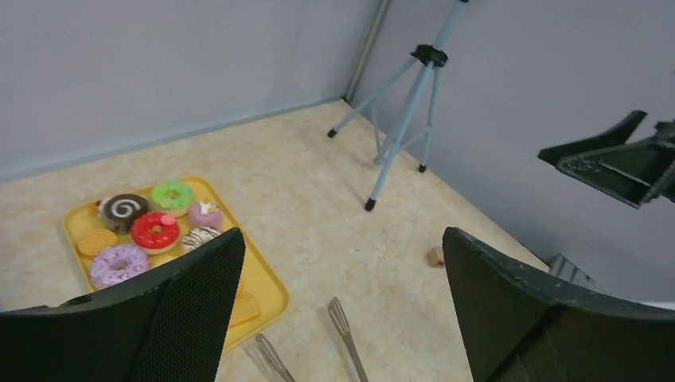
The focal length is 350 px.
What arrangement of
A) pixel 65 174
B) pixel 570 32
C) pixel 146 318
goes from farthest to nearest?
1. pixel 570 32
2. pixel 65 174
3. pixel 146 318

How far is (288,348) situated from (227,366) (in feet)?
0.273

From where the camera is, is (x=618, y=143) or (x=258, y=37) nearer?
(x=618, y=143)

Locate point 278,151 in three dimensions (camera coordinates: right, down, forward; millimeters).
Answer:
(-143, -88, 768)

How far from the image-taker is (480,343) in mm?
110

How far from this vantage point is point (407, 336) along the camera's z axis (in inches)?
21.68

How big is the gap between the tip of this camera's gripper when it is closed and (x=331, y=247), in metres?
0.485

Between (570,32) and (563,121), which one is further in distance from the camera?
(563,121)

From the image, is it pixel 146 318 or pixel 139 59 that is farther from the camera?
pixel 139 59

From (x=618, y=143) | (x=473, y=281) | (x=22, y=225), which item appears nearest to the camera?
(x=473, y=281)

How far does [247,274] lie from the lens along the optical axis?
0.533 meters

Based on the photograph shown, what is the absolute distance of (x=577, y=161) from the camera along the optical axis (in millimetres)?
349

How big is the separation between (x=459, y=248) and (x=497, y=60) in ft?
2.549

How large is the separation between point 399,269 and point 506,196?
1.338 ft

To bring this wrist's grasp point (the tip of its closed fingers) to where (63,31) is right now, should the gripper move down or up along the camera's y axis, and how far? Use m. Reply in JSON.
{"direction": "up", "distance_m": 0.241}

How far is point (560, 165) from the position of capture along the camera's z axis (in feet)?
1.166

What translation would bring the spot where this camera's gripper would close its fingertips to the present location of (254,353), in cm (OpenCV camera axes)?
(-11.9, 19.9, 30.9)

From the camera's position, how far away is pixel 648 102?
0.629 m

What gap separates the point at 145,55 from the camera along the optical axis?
57.2 cm

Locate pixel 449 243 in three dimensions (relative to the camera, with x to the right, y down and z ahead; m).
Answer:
(0.044, 0.022, 0.142)

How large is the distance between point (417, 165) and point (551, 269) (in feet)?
1.343

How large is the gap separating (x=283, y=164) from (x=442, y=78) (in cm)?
46.1

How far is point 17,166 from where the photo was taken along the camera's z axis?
1.765 ft

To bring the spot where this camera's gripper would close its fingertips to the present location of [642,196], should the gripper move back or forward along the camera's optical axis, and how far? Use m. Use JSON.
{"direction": "forward", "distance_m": 0.177}

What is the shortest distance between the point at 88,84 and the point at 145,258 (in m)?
0.300

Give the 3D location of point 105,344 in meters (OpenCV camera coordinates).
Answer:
(-0.043, 0.028, 0.062)

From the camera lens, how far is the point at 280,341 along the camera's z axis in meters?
0.482
